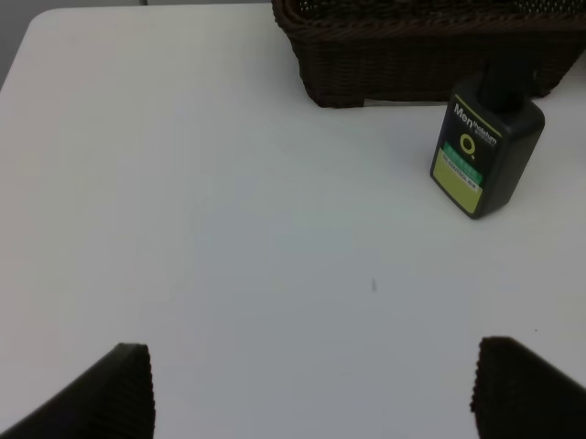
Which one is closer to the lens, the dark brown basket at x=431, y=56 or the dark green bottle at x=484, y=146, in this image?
Should be the dark green bottle.
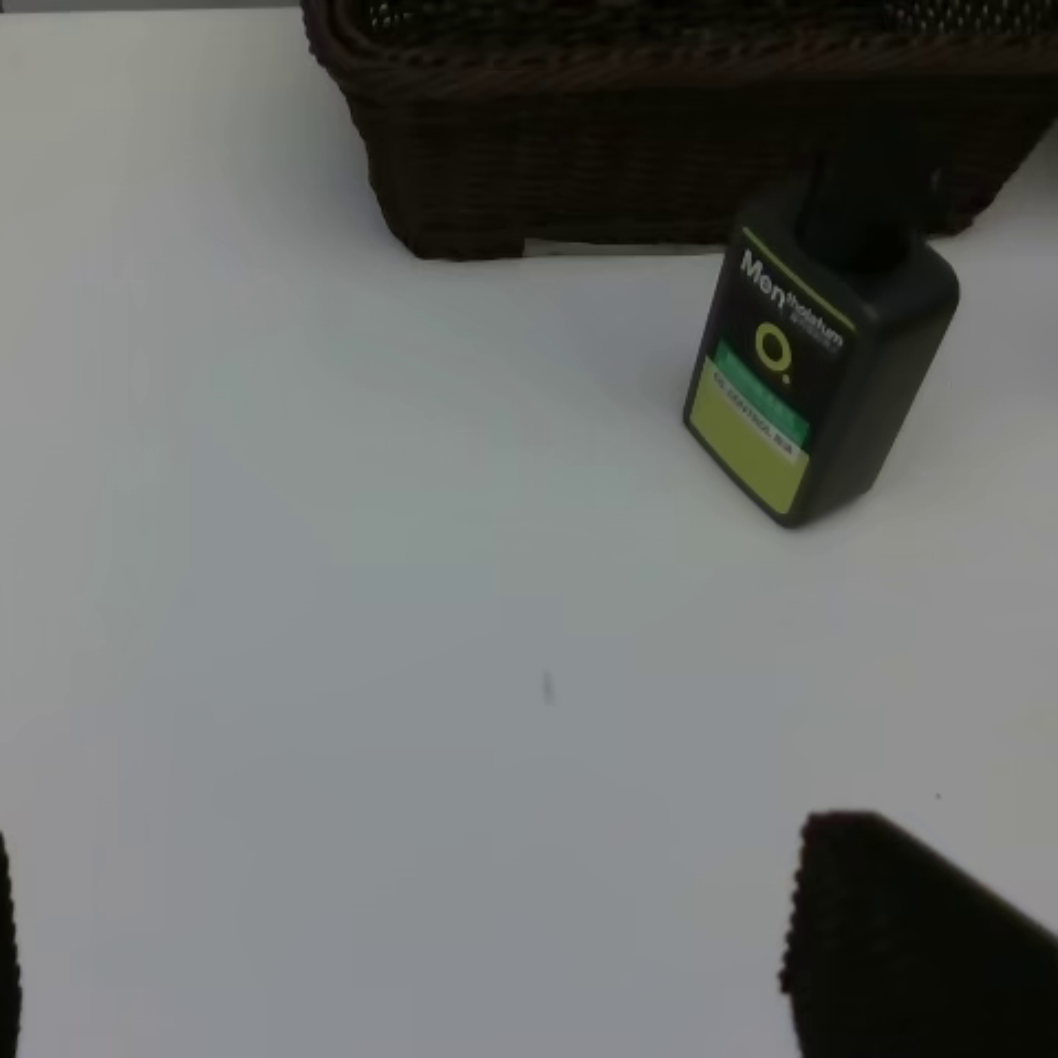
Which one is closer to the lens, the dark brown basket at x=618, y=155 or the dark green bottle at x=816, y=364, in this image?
Should be the dark green bottle.
